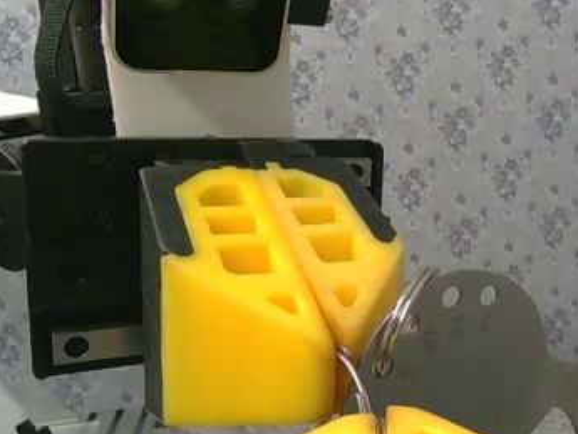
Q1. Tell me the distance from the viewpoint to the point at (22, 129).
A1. about 0.352m

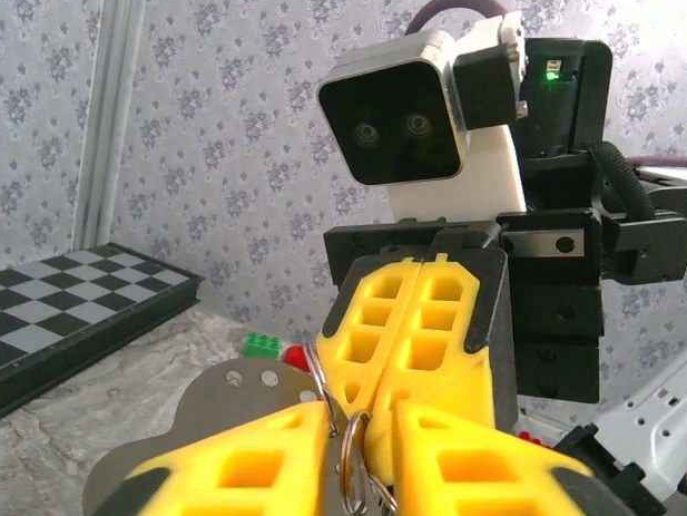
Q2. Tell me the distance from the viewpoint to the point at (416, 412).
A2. about 0.081m

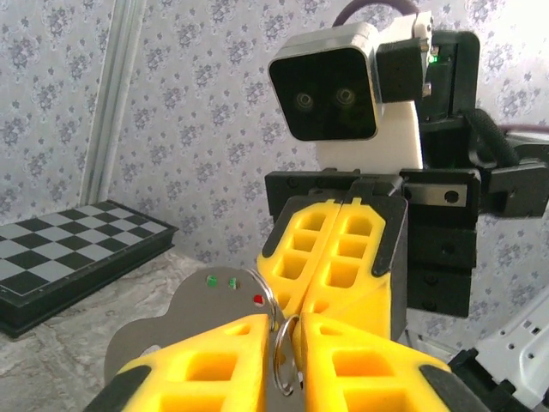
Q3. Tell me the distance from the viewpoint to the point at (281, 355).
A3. about 0.103m

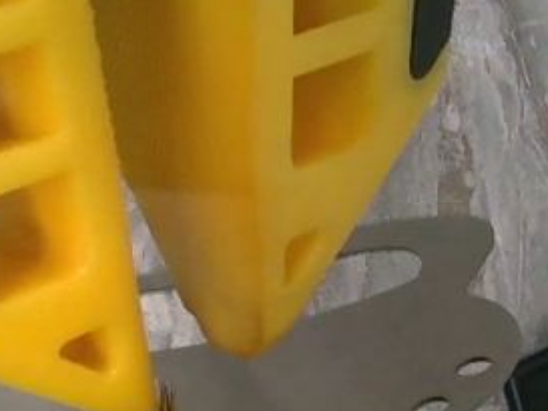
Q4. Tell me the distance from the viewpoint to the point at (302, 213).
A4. about 0.081m

